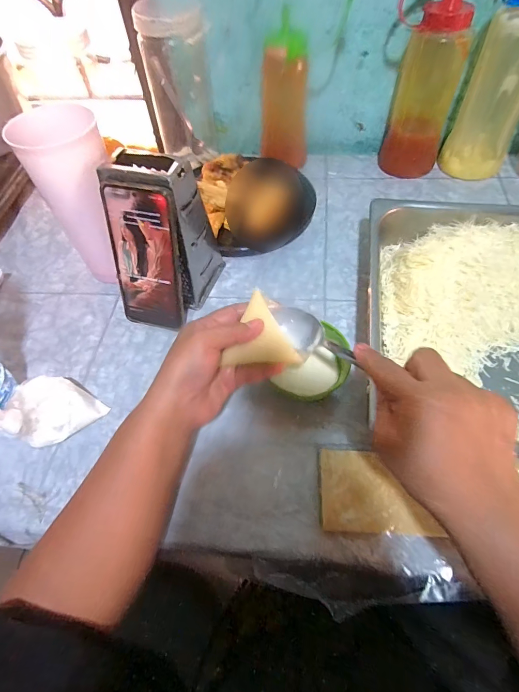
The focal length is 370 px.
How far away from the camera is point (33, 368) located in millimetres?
430

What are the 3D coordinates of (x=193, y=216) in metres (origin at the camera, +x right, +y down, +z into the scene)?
(-0.073, -0.141, 0.403)

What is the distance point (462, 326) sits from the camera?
40.5 centimetres

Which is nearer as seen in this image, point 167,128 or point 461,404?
point 461,404

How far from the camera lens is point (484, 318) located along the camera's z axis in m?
0.41

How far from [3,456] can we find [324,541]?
326mm

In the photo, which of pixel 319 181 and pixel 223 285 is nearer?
pixel 223 285

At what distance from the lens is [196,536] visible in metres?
0.33

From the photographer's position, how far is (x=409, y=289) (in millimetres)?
417

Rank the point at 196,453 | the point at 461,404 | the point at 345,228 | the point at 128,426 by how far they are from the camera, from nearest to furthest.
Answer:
the point at 461,404, the point at 128,426, the point at 196,453, the point at 345,228

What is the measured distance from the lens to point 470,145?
544 mm

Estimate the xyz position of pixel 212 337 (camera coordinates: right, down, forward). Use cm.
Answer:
(-3.9, -0.7, 30.4)

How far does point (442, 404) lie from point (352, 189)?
45.4cm

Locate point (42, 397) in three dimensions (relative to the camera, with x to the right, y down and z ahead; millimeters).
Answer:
(-222, 53, 374)

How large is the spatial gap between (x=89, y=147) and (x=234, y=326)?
24.7cm

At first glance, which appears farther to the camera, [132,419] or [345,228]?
[345,228]

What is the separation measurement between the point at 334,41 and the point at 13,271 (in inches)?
21.94

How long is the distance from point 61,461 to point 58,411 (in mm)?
51

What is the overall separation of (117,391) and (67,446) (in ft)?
0.24

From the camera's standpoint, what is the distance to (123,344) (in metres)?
0.45

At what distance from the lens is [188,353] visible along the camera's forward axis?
0.30 meters

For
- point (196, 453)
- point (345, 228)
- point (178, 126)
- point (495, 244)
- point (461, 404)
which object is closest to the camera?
point (461, 404)

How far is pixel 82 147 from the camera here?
36.6 cm
